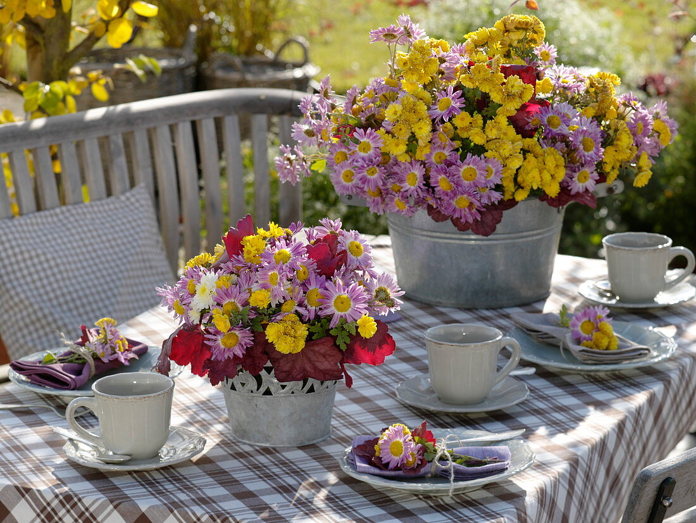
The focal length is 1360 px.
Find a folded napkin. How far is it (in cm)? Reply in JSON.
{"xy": [440, 468], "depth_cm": 144.9}
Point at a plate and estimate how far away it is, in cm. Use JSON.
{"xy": [441, 482], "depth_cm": 144.3}
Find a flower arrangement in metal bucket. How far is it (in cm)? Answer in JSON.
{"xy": [476, 129], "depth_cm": 179.3}
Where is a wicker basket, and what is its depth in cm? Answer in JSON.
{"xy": [130, 81], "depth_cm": 405.2}
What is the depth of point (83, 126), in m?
2.43
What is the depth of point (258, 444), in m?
1.55
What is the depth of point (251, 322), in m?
1.47
